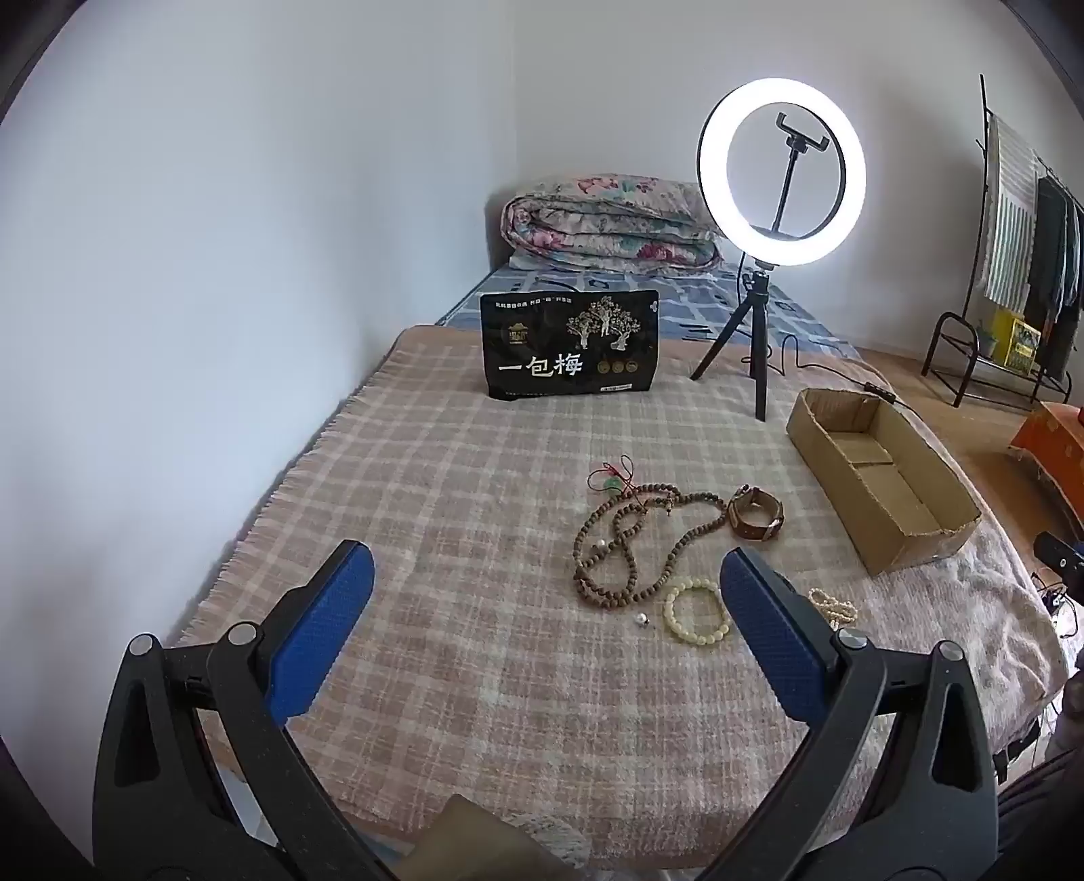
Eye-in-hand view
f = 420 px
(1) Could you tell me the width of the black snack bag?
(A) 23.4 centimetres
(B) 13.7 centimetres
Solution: (B) 13.7 centimetres
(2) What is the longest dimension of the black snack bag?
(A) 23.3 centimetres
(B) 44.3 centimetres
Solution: (A) 23.3 centimetres
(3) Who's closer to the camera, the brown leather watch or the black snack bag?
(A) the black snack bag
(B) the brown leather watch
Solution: (B) the brown leather watch
